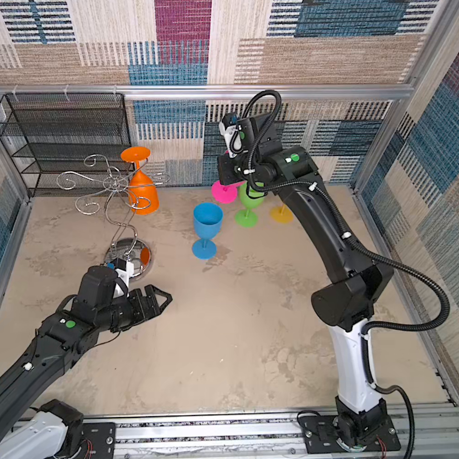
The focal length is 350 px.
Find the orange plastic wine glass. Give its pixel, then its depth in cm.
(143, 196), 93.6 cm
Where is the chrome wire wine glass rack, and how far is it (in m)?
(117, 187), 0.797 m
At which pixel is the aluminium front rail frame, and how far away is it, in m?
(156, 451), 0.735 m
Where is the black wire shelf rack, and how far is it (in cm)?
(58, 144), 112.2 cm
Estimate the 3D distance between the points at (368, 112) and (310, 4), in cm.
41.0
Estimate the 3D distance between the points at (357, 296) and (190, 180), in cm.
80.3
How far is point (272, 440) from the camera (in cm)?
76.0
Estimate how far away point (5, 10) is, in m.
0.81
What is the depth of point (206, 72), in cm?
95.6
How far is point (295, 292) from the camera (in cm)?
98.3
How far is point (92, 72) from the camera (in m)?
0.94
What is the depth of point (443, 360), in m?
0.90
